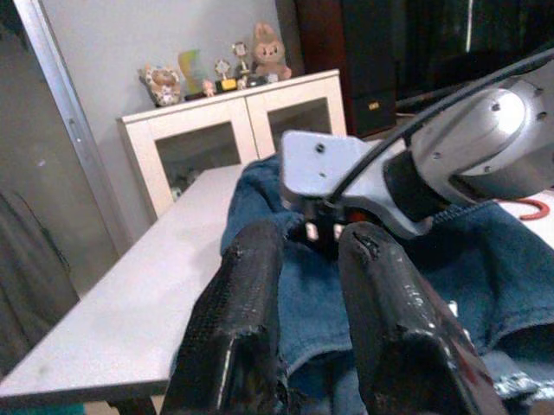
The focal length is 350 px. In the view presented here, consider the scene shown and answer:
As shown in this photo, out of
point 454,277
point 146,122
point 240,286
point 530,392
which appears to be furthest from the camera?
point 146,122

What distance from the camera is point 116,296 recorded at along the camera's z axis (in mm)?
384

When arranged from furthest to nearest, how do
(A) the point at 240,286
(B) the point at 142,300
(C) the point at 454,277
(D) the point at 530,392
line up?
(B) the point at 142,300 > (C) the point at 454,277 > (D) the point at 530,392 > (A) the point at 240,286

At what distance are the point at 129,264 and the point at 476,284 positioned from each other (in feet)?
1.291

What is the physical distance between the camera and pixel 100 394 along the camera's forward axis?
267 millimetres

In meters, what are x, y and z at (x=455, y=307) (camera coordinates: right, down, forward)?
(0.126, 0.071, 0.246)

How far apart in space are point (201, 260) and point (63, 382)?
0.187 m

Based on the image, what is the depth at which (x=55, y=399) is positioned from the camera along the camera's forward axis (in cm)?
27.3

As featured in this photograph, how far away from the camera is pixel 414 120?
212 millimetres

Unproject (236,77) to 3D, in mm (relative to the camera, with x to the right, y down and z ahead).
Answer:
(-161, -519, 1402)

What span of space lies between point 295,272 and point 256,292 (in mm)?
203

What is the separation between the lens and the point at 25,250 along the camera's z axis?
113.9cm

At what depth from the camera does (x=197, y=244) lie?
1.582 feet

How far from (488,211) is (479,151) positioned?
11.2 cm

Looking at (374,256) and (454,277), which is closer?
(374,256)

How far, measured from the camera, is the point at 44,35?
3.864ft

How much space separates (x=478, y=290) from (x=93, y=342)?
0.317 m

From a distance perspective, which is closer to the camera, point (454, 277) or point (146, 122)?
point (454, 277)

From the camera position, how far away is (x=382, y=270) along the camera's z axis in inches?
2.79

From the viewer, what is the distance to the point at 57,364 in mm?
292

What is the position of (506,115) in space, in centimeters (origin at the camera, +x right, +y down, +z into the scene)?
(12.4, -5.0, 18.9)

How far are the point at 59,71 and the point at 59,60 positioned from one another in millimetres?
34

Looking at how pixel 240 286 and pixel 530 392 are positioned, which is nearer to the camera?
pixel 240 286
